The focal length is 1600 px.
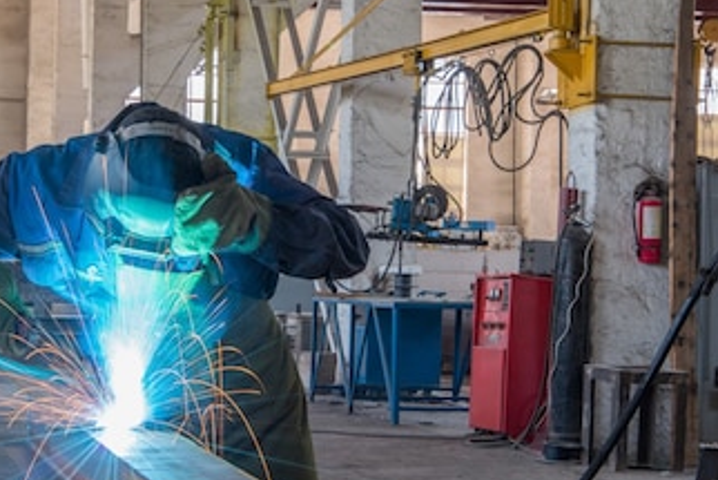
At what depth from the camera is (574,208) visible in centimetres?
823

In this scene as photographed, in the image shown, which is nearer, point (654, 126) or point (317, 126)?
point (654, 126)

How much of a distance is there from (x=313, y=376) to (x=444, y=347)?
2.06 metres

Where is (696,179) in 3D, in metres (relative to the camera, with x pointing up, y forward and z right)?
(0.30, 8.14, 1.68)

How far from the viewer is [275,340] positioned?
13.1 feet

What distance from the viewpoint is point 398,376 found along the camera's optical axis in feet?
31.2

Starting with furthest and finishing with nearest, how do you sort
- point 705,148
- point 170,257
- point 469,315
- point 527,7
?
point 705,148
point 527,7
point 469,315
point 170,257

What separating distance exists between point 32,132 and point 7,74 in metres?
1.28

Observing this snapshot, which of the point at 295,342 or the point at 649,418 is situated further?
the point at 295,342

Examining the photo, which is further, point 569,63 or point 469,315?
point 469,315

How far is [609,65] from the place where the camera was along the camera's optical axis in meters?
8.08

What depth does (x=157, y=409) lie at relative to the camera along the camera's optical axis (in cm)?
416

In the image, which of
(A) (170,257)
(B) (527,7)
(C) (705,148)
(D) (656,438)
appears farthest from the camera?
(C) (705,148)

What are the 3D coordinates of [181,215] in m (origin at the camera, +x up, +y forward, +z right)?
(0.06, 3.57, -0.40)

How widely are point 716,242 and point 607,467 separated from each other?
1.24 metres

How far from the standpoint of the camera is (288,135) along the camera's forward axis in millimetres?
13422

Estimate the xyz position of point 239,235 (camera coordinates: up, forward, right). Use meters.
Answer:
(0.01, 3.63, -0.27)

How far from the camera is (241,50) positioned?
14.3 meters

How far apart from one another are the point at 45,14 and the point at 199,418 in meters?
20.9

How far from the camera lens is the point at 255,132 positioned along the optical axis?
14490mm

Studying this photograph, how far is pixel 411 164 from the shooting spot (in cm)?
1093

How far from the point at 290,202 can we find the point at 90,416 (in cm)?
87

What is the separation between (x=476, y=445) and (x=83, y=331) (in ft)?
14.8
